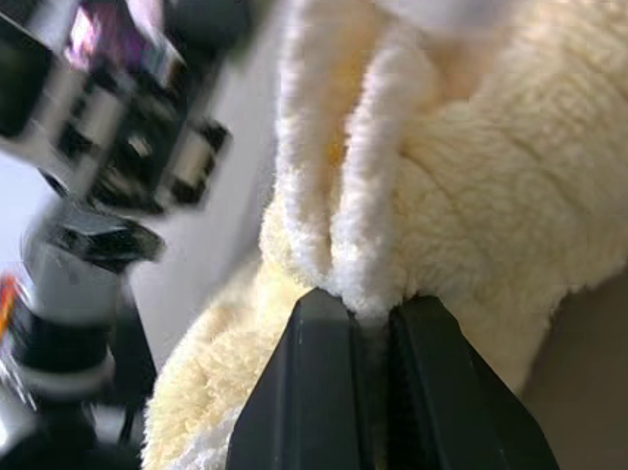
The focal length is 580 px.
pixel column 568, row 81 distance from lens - 3.3 in
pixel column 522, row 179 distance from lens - 3.2 in
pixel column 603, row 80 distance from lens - 3.2 in
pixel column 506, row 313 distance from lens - 3.6 in
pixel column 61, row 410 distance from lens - 13.6 in
